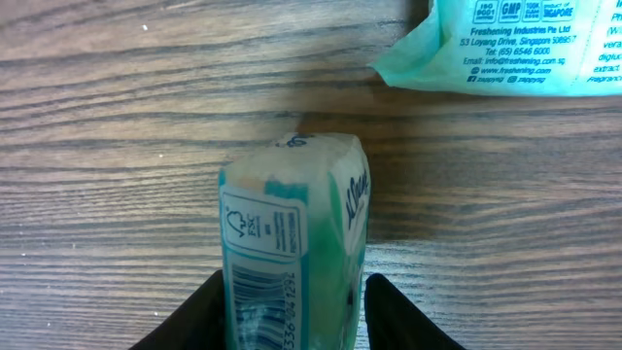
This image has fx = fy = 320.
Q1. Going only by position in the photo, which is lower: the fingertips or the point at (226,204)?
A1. the fingertips

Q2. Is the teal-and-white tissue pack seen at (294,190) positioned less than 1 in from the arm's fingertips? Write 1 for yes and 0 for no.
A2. 0

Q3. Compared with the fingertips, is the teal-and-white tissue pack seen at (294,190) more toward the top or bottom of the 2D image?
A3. top

